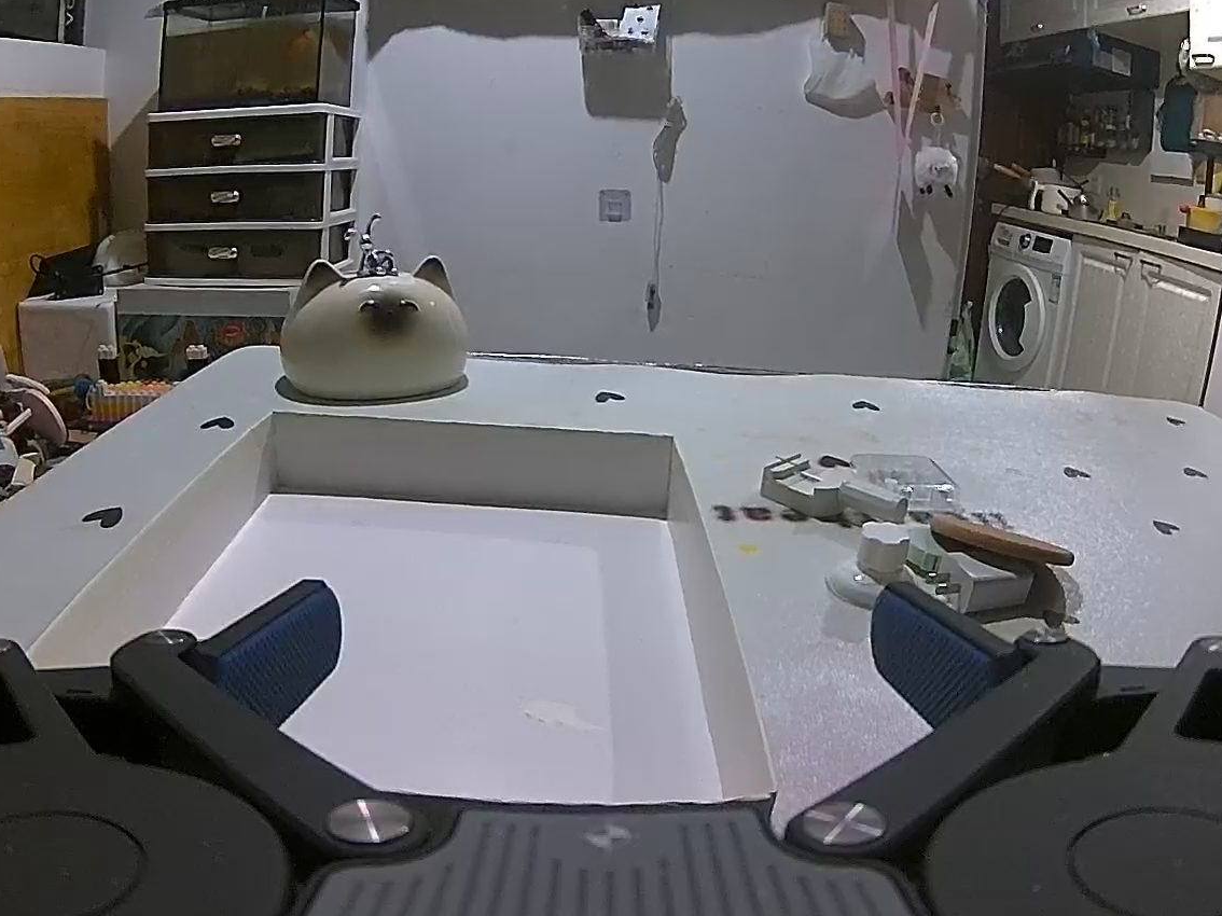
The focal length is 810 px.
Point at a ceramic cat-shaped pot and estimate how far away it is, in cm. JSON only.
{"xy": [374, 332], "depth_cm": 67.8}
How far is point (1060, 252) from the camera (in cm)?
267.0
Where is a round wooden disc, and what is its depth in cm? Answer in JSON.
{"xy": [1002, 539], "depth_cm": 42.1}
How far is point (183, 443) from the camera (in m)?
0.572
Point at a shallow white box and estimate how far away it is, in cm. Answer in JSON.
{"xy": [722, 585], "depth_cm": 34.4}
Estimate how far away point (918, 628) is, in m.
0.119
